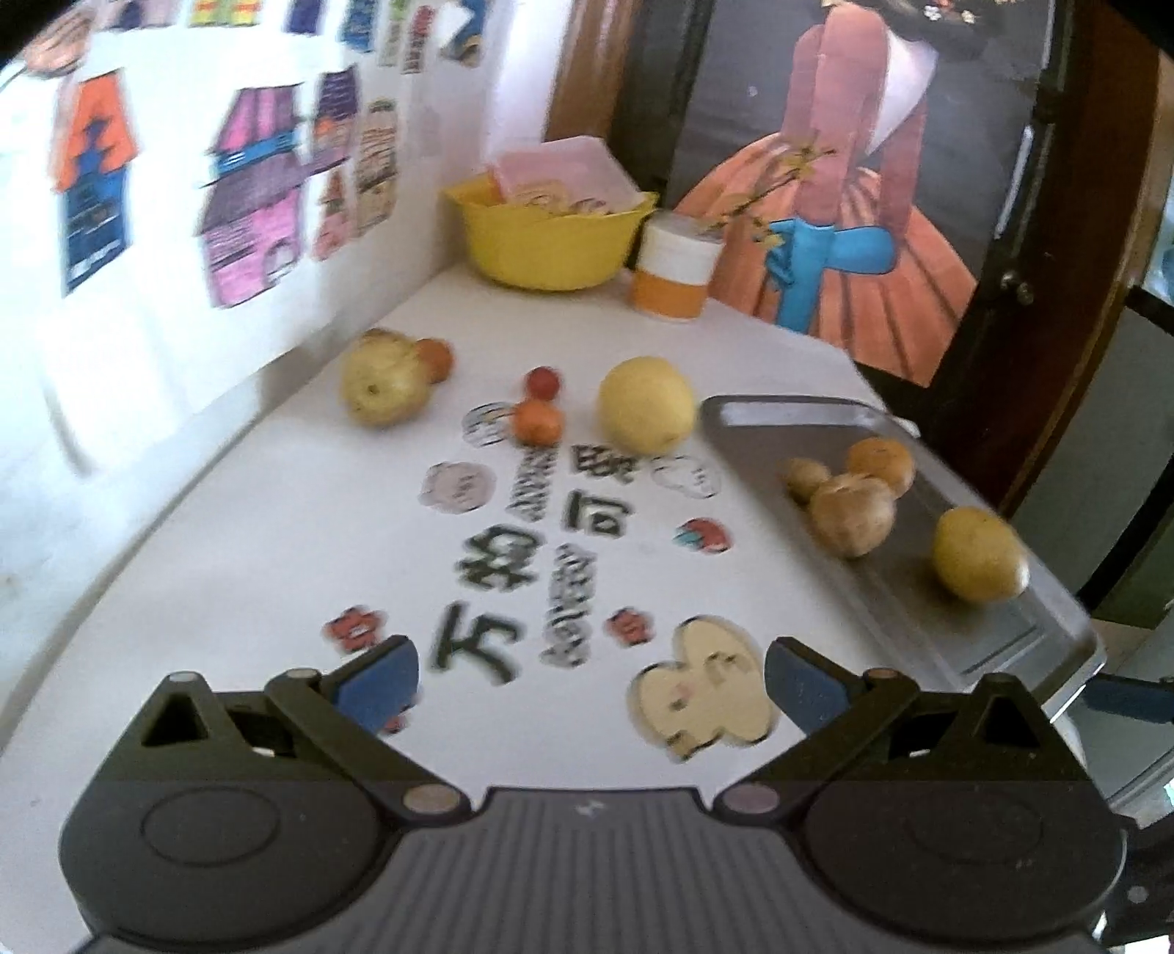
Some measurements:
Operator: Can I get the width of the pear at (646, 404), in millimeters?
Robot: approx. 58 mm
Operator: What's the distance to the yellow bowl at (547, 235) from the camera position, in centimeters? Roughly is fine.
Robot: approx. 45 cm
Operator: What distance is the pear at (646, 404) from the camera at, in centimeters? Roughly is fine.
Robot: approx. 30 cm
